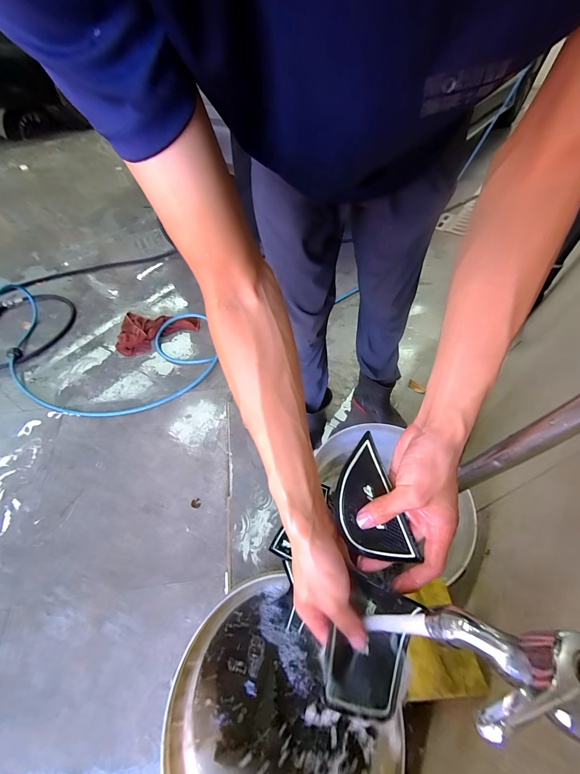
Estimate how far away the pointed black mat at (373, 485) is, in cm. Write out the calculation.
Endpoints: (364, 433), (419, 562)
Real size ~ 14.3 cm
Apparent size = sqrt((419 - 364)**2 + (562 - 433)**2) = 140 px
Focal length ~ 300 px
Depth = focal length * real size / apparent size = 300 * 14.3 / 140 = 30.6 cm
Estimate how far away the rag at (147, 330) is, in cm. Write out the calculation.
Endpoints: (120, 325), (198, 330)
Real size ~ 34.0 cm
Apparent size = sqrt((198 - 120)**2 + (330 - 325)**2) = 78 px
Depth = focal length * real size / apparent size = 300 * 34.0 / 78 = 130.8 cm
